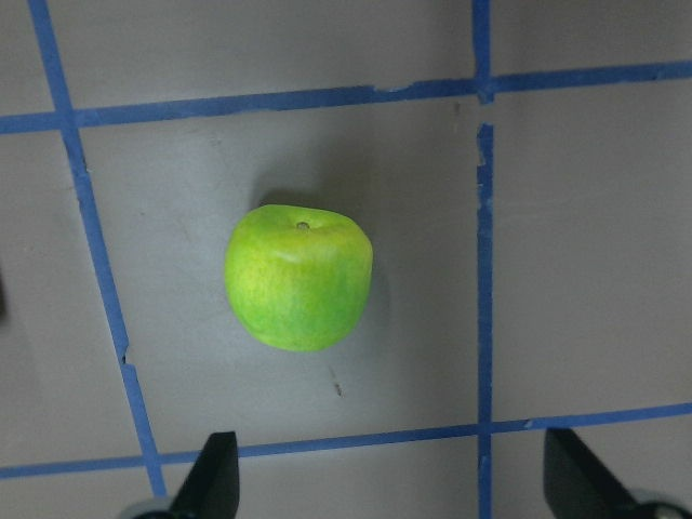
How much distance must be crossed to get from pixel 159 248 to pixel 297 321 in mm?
116

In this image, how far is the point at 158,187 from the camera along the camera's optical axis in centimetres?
29.7

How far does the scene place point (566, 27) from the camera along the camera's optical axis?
10.89 inches

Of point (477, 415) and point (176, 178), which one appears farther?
point (477, 415)

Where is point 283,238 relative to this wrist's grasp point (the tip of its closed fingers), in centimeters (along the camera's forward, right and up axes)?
(8.8, -4.5, 6.9)

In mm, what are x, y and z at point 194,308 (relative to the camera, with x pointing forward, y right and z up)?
(324, -100, -31)

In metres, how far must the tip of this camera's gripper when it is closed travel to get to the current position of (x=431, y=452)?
0.23

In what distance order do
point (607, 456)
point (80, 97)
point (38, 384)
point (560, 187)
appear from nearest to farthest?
point (80, 97), point (560, 187), point (38, 384), point (607, 456)

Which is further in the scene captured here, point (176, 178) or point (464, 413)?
point (464, 413)

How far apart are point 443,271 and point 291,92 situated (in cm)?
14.4

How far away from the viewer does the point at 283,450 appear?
0.36m

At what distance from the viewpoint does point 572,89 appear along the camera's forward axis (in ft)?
0.94

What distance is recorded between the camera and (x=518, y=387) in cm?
35.4

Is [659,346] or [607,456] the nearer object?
[659,346]

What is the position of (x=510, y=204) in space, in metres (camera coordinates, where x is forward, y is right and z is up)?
(0.309, 0.100, 0.035)

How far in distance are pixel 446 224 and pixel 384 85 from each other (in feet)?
0.30

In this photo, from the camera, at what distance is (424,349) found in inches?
13.43

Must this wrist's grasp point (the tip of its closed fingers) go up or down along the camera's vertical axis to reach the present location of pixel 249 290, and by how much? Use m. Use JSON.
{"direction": "up", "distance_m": 0.043}

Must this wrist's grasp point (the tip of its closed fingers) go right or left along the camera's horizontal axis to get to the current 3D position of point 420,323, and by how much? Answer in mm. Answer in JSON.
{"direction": "right", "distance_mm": 35}

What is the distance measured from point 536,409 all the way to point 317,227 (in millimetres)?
218

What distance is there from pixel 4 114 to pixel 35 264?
90 mm

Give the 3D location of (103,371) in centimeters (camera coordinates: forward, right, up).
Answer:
(33.7, -16.5, -7.4)

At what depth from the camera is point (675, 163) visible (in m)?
0.30

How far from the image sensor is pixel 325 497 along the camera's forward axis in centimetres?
38.0

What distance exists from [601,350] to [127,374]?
32.5 centimetres

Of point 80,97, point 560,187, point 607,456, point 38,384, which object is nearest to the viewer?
point 80,97

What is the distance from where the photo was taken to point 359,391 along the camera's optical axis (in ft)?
1.15
